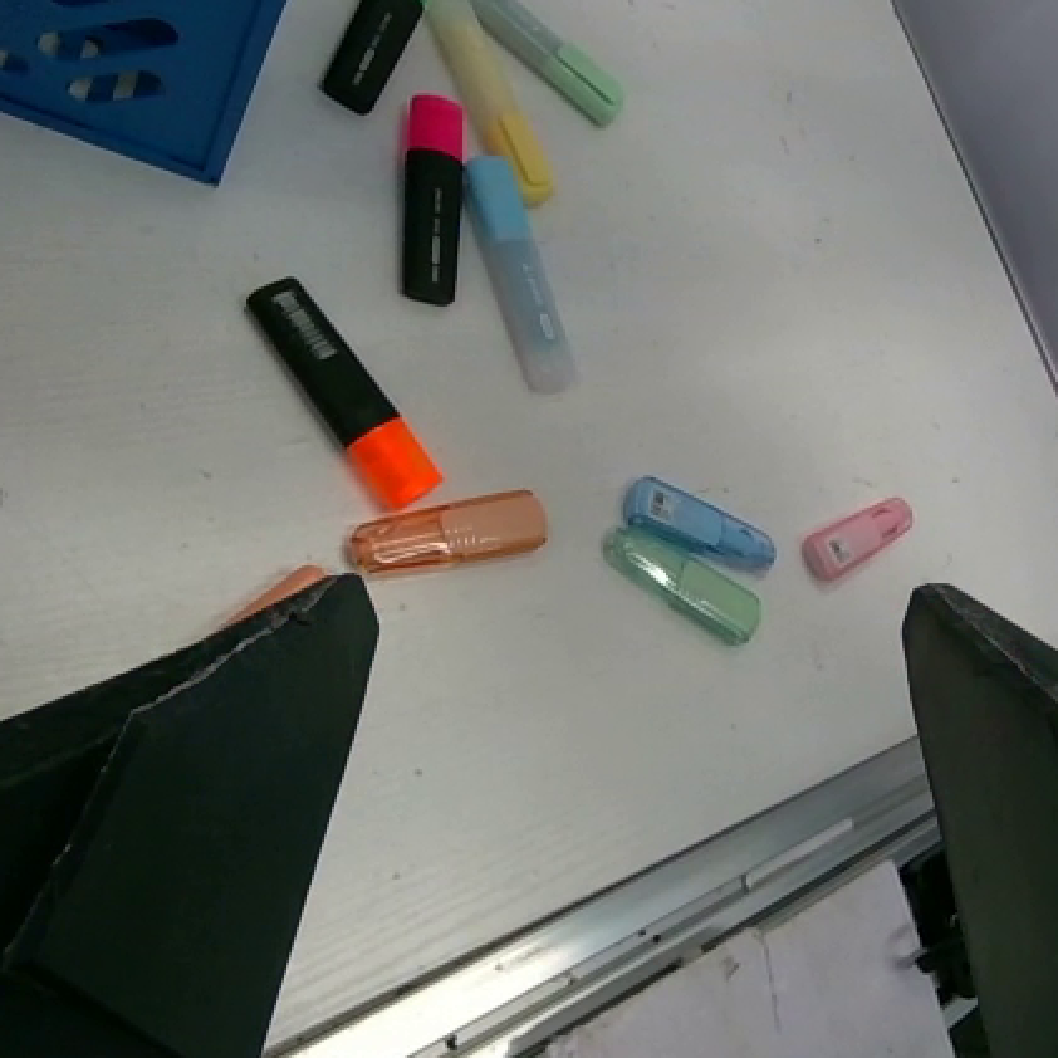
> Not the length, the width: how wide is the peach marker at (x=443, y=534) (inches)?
1.0
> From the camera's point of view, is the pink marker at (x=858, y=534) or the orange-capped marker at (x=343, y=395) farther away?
pink marker
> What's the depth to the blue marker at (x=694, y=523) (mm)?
478
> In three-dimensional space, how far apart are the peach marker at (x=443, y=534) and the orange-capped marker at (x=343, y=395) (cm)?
6.9
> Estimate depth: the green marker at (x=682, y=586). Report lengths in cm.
46.5
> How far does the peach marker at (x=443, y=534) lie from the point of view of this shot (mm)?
404
